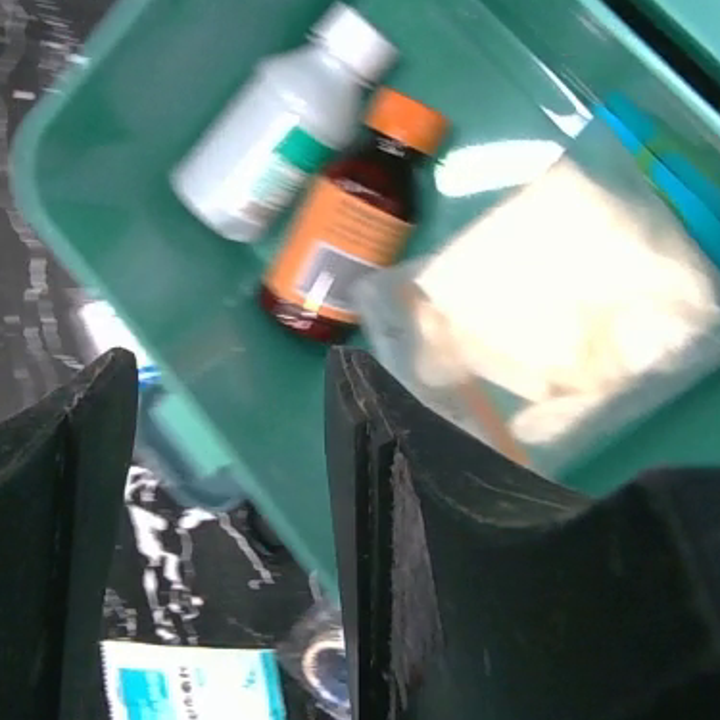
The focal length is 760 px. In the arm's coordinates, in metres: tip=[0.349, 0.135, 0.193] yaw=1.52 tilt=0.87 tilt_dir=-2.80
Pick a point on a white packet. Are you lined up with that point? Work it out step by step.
White packet: at (160, 686)
Where the gripper would land if lowered vertically: (394, 290)
Offset right in the picture ≈ -0.128 m
Offset up in the picture ≈ -0.216 m
Picture right, in the arm's axes = (cos(yaw), sin(yaw)) = (cos(1.52), sin(1.52)) = (0.051, 0.999)
Picture up, in the arm's axes = (-sin(yaw), cos(yaw)) = (-0.999, 0.051)
Move = offset right * picture right + offset up * picture up = -0.128 * (0.051, 0.999) + (-0.216) * (-0.999, 0.051) = (0.209, -0.139) m
New position = tip + move = (0.349, 0.135) + (0.209, -0.139) = (0.558, -0.004) m
Length of the move = sqrt(0.209^2 + (-0.139)^2) = 0.251 m
Lined up (within 0.02 m)? 0.251 >= 0.02, so no
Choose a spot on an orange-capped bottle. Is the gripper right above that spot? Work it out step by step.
Orange-capped bottle: at (352, 225)
Where the gripper would land if lowered vertically: (394, 290)
Offset right in the picture ≈ -0.017 m
Offset up in the picture ≈ 0.023 m
Picture right, in the arm's axes = (cos(yaw), sin(yaw)) = (cos(1.52), sin(1.52)) = (0.051, 0.999)
Picture up, in the arm's axes = (-sin(yaw), cos(yaw)) = (-0.999, 0.051)
Move = offset right * picture right + offset up * picture up = -0.017 * (0.051, 0.999) + 0.023 * (-0.999, 0.051) = (-0.024, -0.016) m
New position = tip + move = (0.349, 0.135) + (-0.024, -0.016) = (0.325, 0.119) m
Length of the move = sqrt((-0.024)^2 + (-0.016)^2) = 0.029 m
Lined up (within 0.02 m)? 0.029 >= 0.02, so no
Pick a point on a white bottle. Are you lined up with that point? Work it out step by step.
White bottle: at (296, 114)
Where the gripper would land if lowered vertically: (394, 290)
Offset right in the picture ≈ -0.039 m
Offset up in the picture ≈ 0.065 m
Picture right, in the arm's axes = (cos(yaw), sin(yaw)) = (cos(1.52), sin(1.52)) = (0.051, 0.999)
Picture up, in the arm's axes = (-sin(yaw), cos(yaw)) = (-0.999, 0.051)
Move = offset right * picture right + offset up * picture up = -0.039 * (0.051, 0.999) + 0.065 * (-0.999, 0.051) = (-0.067, -0.036) m
New position = tip + move = (0.349, 0.135) + (-0.067, -0.036) = (0.282, 0.099) m
Length of the move = sqrt((-0.067)^2 + (-0.036)^2) = 0.076 m
Lined up (within 0.02 m)? 0.076 >= 0.02, so no
